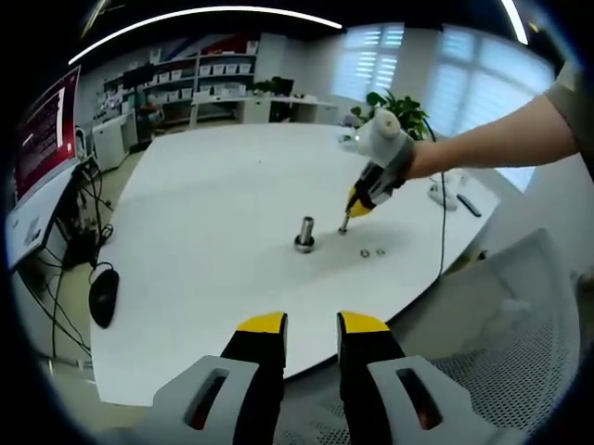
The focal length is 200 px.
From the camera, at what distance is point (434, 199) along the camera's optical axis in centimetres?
65.3

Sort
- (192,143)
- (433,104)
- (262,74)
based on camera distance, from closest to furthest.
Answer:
(192,143) < (433,104) < (262,74)

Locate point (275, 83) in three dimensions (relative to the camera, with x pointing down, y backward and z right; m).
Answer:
(-2.572, -2.828, -0.637)

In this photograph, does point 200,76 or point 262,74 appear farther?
point 262,74

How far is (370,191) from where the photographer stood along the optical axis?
314mm

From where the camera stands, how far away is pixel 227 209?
414 millimetres

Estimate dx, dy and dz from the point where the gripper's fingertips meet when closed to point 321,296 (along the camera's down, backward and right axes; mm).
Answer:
(59, -170, 20)

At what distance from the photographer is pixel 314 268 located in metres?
0.33

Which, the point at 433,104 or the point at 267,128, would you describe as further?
the point at 433,104

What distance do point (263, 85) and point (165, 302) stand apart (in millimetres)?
3633

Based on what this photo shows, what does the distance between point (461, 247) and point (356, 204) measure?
1.321ft

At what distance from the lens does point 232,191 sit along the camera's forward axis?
46.8 centimetres

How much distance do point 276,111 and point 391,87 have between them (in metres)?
2.27

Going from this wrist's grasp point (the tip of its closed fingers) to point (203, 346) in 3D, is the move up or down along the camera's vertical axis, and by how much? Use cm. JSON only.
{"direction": "down", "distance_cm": 10.9}

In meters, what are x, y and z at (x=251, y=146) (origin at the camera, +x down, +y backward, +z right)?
(-0.331, -0.737, -0.241)

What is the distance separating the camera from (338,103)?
3.50 m

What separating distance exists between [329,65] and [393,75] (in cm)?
192.1

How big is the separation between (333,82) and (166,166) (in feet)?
14.00

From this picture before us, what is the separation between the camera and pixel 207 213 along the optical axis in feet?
1.28

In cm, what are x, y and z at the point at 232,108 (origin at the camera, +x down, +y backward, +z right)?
(-303.6, -409.1, -200.0)

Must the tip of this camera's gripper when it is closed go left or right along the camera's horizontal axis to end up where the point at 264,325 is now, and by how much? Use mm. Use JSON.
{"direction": "left", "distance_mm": 21}

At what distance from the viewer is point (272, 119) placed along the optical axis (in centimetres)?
350.2

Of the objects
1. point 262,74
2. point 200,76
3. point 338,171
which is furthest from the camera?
point 262,74

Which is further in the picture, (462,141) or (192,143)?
(192,143)

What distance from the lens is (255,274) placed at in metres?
0.30

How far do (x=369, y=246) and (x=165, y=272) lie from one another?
39.9cm

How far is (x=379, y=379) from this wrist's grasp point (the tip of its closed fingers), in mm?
79
